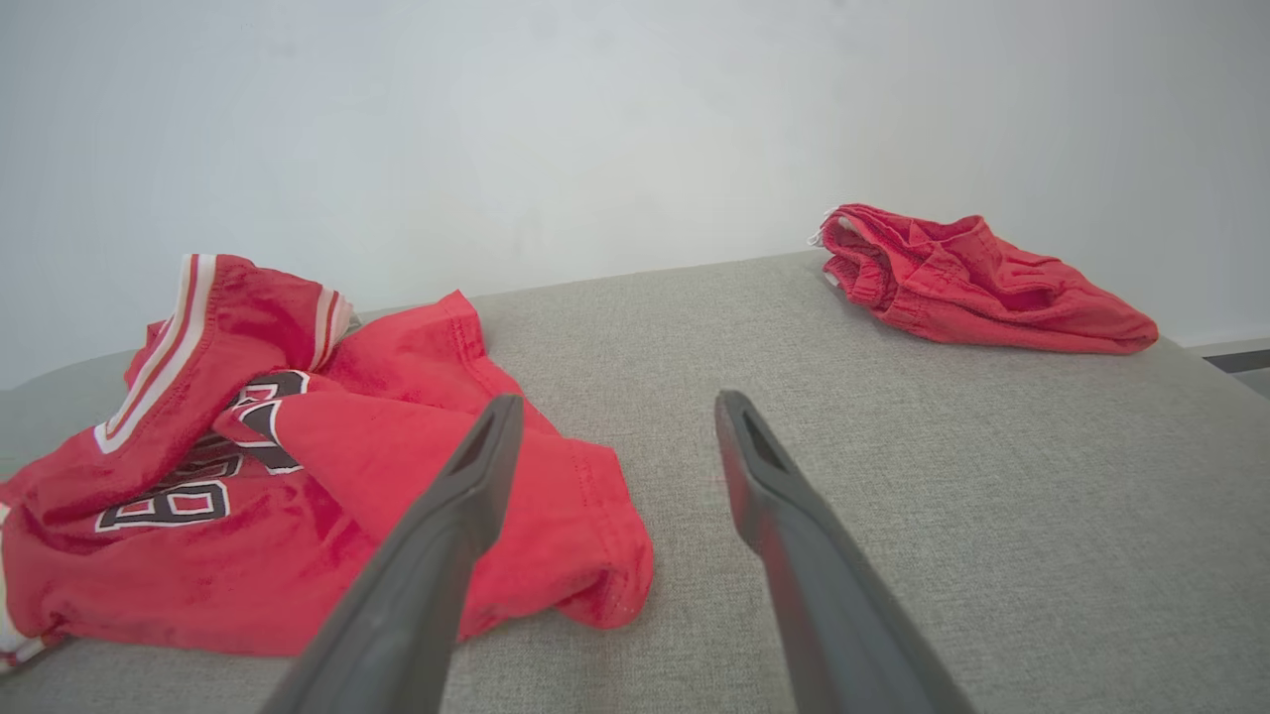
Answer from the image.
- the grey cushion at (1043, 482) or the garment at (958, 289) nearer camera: grey cushion
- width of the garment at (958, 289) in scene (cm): 6.0
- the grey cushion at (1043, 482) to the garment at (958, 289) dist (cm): 12.1
